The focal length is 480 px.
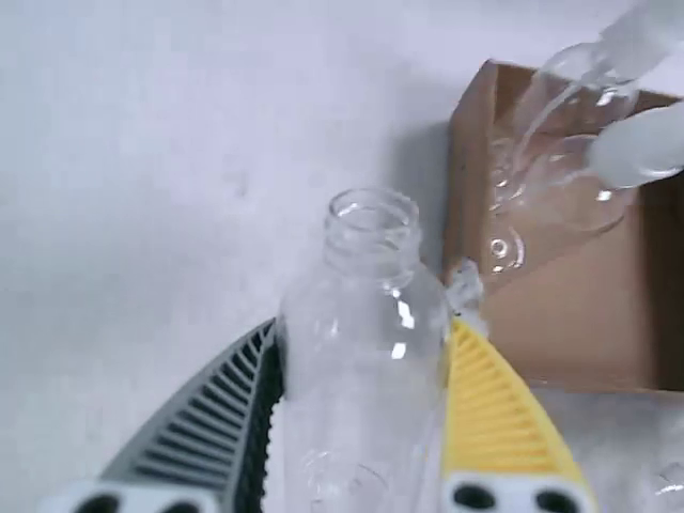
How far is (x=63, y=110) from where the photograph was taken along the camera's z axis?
25.2cm

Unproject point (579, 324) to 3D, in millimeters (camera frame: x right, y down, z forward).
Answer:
(122, 34, 250)

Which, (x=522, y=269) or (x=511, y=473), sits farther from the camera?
(x=522, y=269)

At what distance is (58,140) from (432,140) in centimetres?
19.5

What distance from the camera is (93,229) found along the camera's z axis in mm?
237

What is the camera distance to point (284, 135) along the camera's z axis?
25.9 centimetres

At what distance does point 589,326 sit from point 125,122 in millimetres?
263

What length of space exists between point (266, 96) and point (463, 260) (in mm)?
138

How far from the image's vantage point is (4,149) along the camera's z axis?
244 mm

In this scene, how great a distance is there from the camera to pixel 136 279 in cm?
23.3

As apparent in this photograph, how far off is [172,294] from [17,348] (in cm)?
7.1

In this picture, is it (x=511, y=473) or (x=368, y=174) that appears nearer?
(x=511, y=473)

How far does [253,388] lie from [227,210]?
0.158 m

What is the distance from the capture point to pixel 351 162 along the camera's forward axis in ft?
0.847

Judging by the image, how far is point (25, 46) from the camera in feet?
0.848

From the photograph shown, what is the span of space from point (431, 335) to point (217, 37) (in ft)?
0.756

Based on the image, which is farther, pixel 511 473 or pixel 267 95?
pixel 267 95

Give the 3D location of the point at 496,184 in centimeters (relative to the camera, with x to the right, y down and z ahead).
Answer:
(7.0, -3.4, 22.0)

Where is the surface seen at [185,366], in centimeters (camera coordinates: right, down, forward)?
(-7.3, 5.0, 22.4)

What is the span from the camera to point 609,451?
0.229 metres

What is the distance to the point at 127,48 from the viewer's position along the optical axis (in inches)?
10.39
